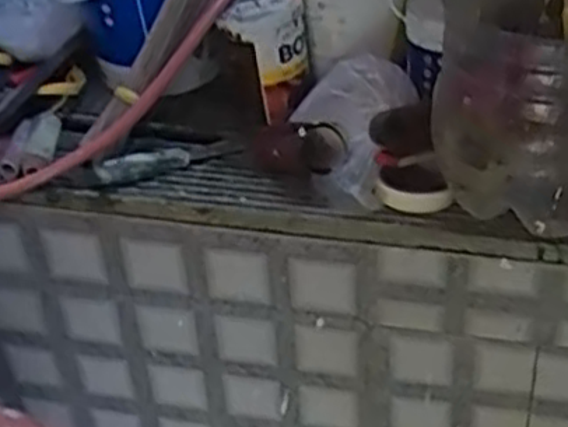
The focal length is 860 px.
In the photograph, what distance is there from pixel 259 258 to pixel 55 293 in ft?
0.89

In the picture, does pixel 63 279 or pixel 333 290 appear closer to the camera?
pixel 333 290

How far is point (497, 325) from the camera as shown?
2.998 ft

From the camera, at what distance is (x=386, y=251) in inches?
34.90

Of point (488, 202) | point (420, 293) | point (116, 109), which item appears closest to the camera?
point (488, 202)

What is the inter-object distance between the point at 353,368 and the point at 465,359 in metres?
0.14

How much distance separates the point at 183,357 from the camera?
1.07 metres

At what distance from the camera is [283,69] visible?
39.50 inches

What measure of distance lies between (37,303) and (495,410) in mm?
566

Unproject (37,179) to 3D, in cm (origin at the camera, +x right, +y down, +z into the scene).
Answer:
(-26.7, -3.6, 97.3)

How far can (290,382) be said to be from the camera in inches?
41.42

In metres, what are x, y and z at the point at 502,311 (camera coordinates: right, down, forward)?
(0.236, 0.106, 0.901)

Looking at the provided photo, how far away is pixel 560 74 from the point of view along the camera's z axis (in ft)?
2.35

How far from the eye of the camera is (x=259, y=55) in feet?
3.25

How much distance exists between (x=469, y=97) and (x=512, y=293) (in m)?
0.23

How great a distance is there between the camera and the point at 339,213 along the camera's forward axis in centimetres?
90.2

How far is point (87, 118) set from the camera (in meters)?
1.12

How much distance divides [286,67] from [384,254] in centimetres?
26.0

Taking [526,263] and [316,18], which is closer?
[526,263]

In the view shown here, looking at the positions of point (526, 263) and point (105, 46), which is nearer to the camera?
point (526, 263)

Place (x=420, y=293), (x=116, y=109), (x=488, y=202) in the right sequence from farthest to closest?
(x=116, y=109) > (x=420, y=293) > (x=488, y=202)

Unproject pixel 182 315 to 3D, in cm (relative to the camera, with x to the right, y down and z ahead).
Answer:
(-11.7, 12.1, 102.3)

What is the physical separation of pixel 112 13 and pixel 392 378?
1.799ft
